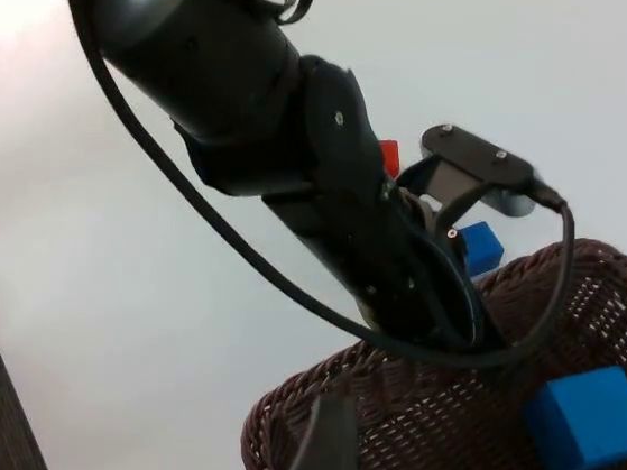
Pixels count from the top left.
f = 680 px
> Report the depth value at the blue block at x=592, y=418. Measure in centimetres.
The depth is 41.3 cm.
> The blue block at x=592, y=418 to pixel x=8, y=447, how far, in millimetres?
I'd say 1143 mm.
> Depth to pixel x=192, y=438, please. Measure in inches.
The depth is 18.7 in.
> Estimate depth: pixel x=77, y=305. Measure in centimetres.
Around 53.1 cm.
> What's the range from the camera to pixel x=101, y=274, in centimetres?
It's about 54.6 cm away.
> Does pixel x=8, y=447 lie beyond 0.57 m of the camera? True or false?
true
